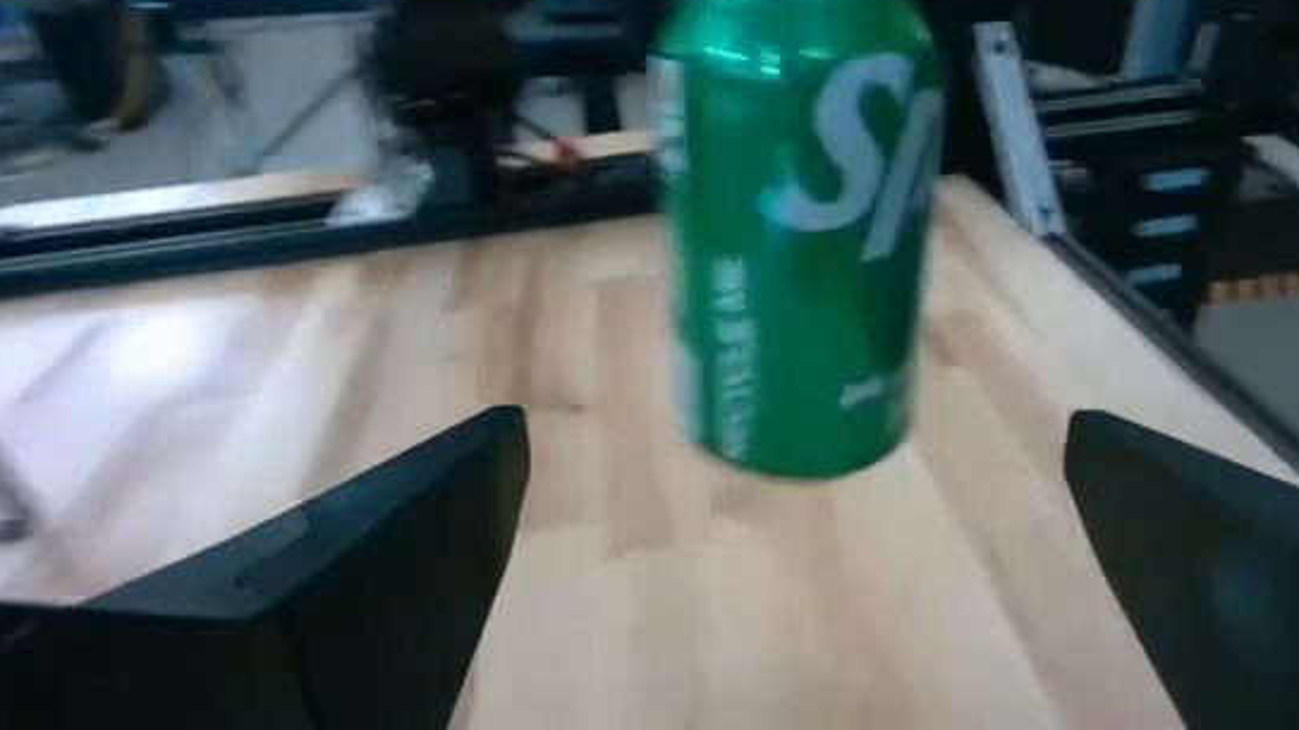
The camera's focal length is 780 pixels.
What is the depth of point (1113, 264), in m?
0.638
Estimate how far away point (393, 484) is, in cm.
7.9
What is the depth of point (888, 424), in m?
0.197
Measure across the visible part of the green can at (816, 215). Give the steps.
Actual size ~ 6.0 cm
Edges: (666, 215), (929, 215)
Apparent size = 929 - 666 = 263 px
